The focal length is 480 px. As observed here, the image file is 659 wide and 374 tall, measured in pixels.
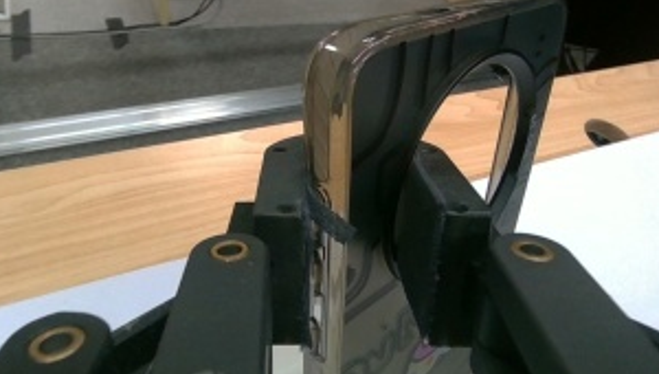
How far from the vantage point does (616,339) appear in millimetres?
57

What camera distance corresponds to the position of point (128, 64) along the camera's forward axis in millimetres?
1315

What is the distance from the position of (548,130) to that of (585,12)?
4.040ft

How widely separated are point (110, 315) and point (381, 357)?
187 mm

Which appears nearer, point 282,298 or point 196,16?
point 282,298

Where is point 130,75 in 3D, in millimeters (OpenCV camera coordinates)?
(-555, -310, 1288)

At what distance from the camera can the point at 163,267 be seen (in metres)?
0.263

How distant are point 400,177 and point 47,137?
119.9 cm

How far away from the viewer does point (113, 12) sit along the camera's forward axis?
4.725 feet

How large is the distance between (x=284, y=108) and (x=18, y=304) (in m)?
1.124

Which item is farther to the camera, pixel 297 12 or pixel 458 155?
pixel 297 12

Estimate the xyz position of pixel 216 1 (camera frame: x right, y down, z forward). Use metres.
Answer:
(-0.389, -0.638, 1.596)

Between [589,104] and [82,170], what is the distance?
472 millimetres

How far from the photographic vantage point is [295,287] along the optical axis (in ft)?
0.261

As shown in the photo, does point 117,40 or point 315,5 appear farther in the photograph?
point 315,5

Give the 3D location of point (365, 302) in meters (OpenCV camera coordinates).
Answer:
(0.007, 0.022, 0.091)

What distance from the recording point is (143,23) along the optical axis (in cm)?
144.3

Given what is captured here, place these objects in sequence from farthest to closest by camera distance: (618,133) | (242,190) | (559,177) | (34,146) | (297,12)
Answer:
(297,12) → (34,146) → (618,133) → (559,177) → (242,190)

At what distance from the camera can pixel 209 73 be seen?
1.366m

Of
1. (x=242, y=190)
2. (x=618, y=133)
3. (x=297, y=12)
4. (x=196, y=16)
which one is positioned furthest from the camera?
(x=297, y=12)

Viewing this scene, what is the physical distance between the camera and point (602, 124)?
1.568ft

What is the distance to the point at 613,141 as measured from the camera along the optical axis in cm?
46.5

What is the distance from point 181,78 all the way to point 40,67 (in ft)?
1.218
